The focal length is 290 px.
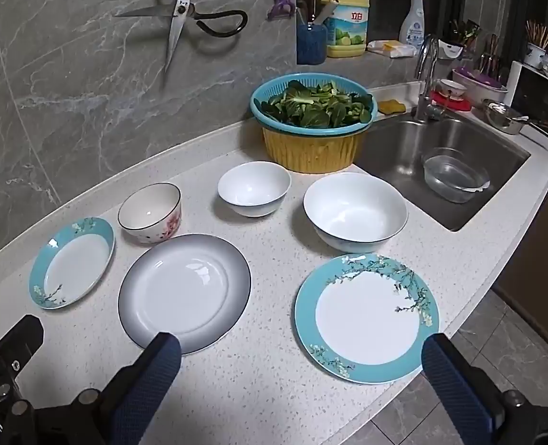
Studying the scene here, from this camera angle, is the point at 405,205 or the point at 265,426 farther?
the point at 405,205

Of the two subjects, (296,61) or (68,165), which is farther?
(296,61)

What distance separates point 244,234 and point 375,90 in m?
0.71

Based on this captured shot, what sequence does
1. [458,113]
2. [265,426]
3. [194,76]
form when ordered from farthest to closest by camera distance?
[458,113] → [194,76] → [265,426]

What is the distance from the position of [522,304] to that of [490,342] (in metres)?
0.29

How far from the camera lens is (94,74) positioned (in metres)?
0.42

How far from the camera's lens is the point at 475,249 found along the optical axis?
45.0cm

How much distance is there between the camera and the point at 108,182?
1.836 ft

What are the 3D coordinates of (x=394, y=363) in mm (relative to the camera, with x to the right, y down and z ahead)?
(149, 176, 313)

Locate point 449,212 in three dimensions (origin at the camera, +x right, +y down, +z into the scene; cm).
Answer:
(39.3, -3.1, 57.4)

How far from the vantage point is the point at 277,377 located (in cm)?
32.5

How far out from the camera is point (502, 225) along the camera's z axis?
494 millimetres

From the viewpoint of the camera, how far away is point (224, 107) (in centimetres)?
64.2

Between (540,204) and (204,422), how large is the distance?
0.91 meters

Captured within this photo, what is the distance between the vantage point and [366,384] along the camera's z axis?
1.001 ft

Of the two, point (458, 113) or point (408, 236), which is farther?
point (458, 113)

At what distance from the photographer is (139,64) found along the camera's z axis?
46.9 centimetres

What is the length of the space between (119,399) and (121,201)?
62.1 centimetres

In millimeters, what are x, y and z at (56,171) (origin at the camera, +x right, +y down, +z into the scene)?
(-449, -115, 473)

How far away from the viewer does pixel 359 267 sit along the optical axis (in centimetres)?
42.6

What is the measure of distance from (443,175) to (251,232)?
0.84m

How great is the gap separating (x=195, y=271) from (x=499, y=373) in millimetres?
1451

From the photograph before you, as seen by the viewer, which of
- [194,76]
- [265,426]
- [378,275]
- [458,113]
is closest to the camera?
[265,426]
